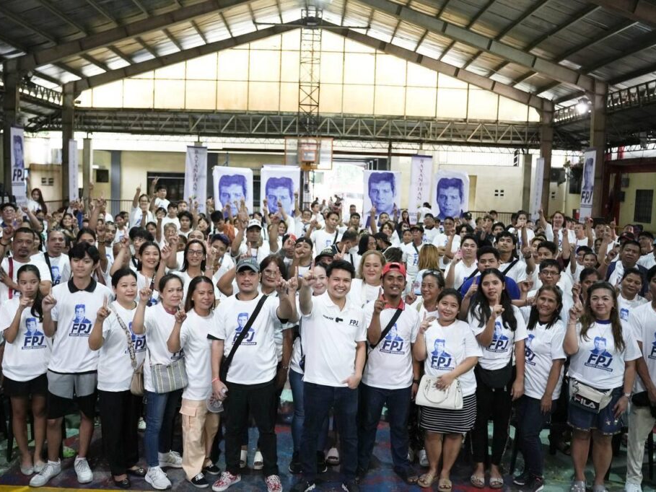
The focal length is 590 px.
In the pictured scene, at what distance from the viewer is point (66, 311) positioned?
4358mm

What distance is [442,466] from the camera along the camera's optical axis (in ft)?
15.6

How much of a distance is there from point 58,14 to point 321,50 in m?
10.6

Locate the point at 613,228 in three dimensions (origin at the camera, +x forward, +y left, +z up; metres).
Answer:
(7.93, -3.86, 0.24)

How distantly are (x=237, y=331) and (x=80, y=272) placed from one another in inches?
50.5

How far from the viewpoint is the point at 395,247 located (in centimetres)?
614

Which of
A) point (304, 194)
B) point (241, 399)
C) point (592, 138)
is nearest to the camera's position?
point (241, 399)

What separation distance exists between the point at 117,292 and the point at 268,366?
4.22 ft

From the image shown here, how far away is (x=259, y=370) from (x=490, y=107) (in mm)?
20658

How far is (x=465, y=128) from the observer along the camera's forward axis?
22.1 metres

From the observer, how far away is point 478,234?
31.7 ft

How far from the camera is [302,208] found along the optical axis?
832 inches

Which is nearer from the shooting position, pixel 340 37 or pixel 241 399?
pixel 241 399

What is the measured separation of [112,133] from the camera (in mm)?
24291

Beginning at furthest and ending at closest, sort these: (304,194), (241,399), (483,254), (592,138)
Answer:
(304,194) → (592,138) → (483,254) → (241,399)

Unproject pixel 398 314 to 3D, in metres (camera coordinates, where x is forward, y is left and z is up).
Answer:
(4.42, -0.53, -0.52)

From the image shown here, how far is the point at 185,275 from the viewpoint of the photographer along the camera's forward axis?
17.6 feet

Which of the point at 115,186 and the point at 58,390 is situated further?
the point at 115,186

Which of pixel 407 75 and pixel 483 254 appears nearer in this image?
pixel 483 254

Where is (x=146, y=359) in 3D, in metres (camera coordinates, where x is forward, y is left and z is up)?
(4.37, 1.36, -0.85)

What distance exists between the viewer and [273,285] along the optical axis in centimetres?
450

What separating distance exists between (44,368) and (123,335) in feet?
2.25

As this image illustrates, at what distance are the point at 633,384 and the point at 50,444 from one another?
179 inches
